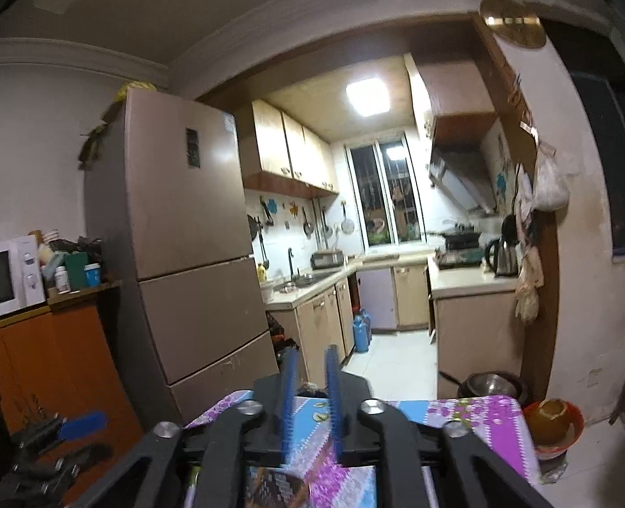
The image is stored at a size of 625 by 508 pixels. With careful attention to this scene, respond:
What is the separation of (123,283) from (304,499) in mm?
885

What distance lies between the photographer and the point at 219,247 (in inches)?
40.08

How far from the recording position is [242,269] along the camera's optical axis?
1113 millimetres

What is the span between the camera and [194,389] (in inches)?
31.12

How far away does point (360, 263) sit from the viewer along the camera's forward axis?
9.863ft

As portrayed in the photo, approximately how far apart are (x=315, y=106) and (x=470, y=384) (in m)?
2.426

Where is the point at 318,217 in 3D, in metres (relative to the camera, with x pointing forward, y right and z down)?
(3.414, 0.072, -0.453)

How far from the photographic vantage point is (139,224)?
2.379ft

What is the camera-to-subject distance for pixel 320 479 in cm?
34.7

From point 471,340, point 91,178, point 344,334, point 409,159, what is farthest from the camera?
point 409,159

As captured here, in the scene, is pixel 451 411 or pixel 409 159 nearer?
pixel 451 411

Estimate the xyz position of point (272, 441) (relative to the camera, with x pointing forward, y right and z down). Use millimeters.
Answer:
(62, -11, 51)

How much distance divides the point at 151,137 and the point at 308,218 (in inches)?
99.77

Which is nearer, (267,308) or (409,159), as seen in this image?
(267,308)

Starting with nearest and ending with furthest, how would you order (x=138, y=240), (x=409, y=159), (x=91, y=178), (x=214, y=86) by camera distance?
(x=138, y=240)
(x=91, y=178)
(x=214, y=86)
(x=409, y=159)

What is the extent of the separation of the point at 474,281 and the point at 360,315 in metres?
1.503

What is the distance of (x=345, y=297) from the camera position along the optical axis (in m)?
2.449

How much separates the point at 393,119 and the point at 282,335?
254.6 cm

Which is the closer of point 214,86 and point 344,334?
point 214,86

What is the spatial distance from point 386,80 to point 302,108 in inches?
30.83

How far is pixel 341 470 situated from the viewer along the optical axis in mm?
365

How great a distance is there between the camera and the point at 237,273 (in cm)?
108.6

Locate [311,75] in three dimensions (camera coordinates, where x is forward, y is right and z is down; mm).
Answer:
(1331, -4, -1028)
